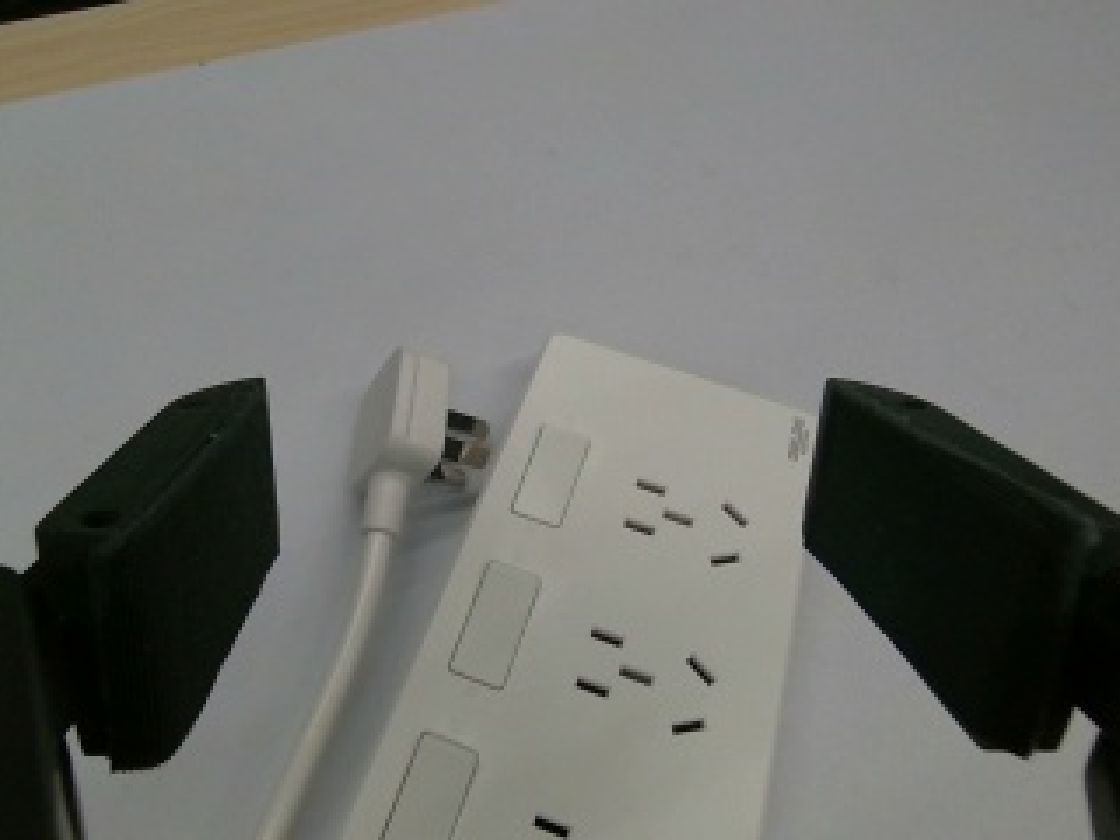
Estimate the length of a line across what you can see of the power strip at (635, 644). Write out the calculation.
Real span ≈ 8.4 cm
Edge pixels: (449, 583), (778, 692)
Span in the image = √((778 − 449)² + (692 − 583)²) = 347 px
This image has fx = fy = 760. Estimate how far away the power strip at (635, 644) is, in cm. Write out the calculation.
Distance = focal length × real span / span in the image = 760 × 8.4 / 347 = 18.4 cm
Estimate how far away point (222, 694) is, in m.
0.199
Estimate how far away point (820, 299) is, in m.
0.280
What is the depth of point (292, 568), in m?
0.218
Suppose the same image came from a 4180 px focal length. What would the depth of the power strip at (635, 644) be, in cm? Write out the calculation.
Distance = focal length × real span / span in the image = 4180 × 8.4 / 347 = 101.2 cm
